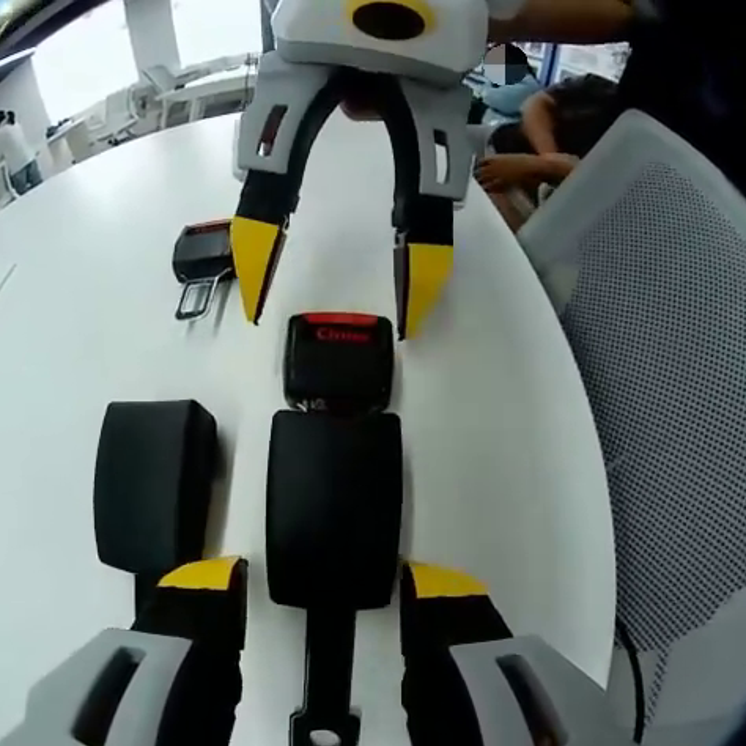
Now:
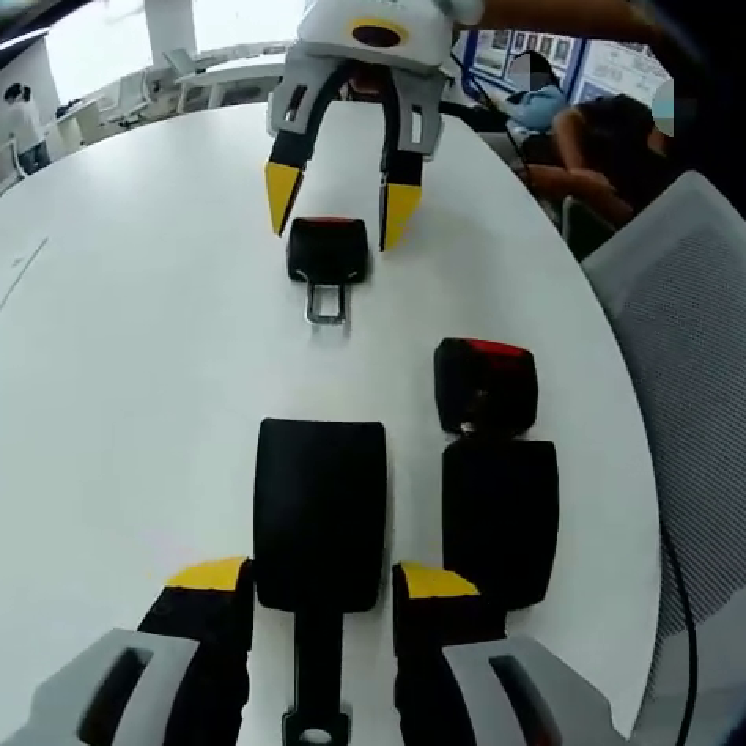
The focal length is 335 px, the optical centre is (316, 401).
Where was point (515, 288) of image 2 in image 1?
hidden
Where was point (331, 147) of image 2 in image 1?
hidden
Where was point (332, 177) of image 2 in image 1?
hidden
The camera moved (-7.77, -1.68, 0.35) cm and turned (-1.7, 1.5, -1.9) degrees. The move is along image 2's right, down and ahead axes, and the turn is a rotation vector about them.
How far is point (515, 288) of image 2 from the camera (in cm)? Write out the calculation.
In image 1: hidden, so can't triangulate
Depth: about 20.3 cm
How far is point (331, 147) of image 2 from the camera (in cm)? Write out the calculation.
In image 1: hidden, so can't triangulate
Depth: about 29.6 cm
